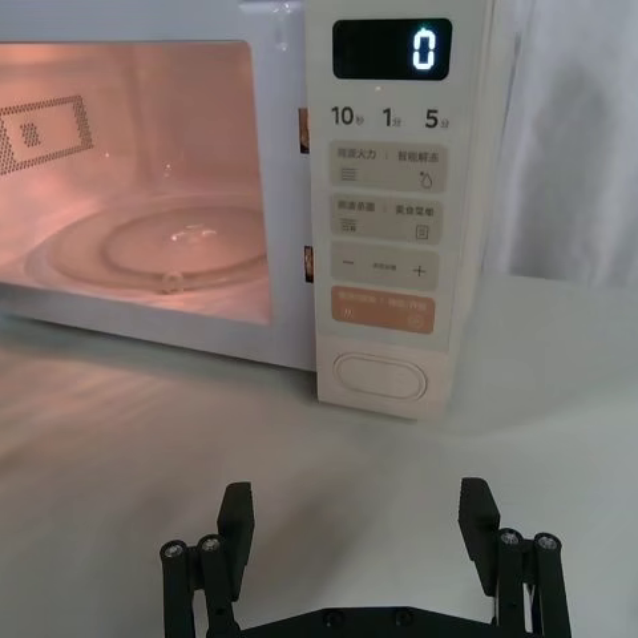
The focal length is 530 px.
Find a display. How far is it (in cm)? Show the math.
Position in the image: (372, 49)
Opposite edges: (334, 49), (449, 49)
Apparent size = 449 - 334 = 115 px
True size ≈ 5.1 cm
Distance = focal length · true size / apparent size = 530 · 5.1 / 115 = 23.5 cm
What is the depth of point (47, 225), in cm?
50.5
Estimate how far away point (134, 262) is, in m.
0.444
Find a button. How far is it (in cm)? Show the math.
Position in the image: (399, 379)
Opposite edges: (333, 367), (426, 384)
Apparent size = √((426 - 333)² + (384 - 367)²) = 95 px
True size ≈ 5.7 cm
Distance = focal length · true size / apparent size = 530 · 5.7 / 95 = 31.8 cm
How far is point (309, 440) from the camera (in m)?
0.328
